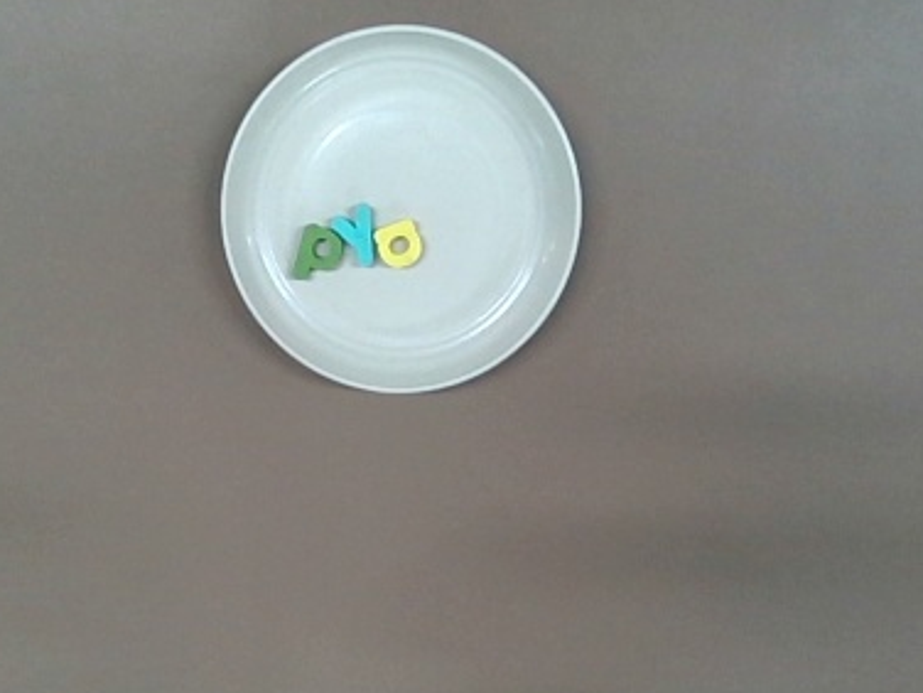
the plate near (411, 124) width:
8 inches
